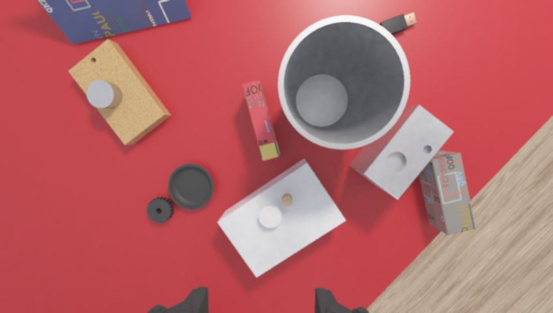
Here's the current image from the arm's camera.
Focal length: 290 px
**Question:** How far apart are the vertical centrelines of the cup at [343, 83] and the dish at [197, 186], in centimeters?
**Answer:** around 19.0cm

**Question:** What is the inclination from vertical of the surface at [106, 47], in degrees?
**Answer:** around 90°

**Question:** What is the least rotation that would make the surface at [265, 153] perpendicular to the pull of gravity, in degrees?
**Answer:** around 0°

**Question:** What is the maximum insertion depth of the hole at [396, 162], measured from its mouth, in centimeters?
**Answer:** around 0.6cm

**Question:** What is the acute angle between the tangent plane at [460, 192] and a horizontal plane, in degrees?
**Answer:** around 0°

